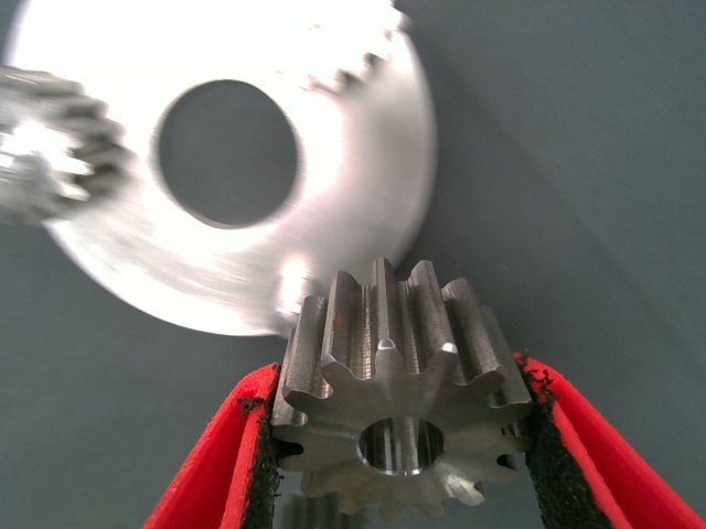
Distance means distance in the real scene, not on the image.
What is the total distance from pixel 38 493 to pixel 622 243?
286 millimetres

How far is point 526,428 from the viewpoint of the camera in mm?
80

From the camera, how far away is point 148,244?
15.3 centimetres

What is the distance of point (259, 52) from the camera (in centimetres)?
13.1

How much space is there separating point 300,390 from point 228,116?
105 mm

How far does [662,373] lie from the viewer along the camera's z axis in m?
0.193

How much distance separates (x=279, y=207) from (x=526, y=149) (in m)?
0.093

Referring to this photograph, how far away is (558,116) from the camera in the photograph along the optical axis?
15.1cm

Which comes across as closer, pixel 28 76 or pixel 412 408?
pixel 412 408

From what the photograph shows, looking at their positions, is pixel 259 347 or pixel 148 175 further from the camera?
pixel 259 347

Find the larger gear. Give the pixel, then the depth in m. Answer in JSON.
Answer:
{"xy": [397, 408], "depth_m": 0.074}

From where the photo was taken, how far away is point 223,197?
0.152 m

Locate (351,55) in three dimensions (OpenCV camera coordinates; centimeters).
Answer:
(-0.3, -6.4, 13.2)

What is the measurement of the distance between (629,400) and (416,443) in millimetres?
167

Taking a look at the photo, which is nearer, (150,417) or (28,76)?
(28,76)

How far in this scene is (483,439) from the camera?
78 millimetres

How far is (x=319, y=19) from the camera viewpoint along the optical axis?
0.416 feet

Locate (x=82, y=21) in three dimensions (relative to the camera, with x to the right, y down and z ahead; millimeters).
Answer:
(-82, -71, 124)
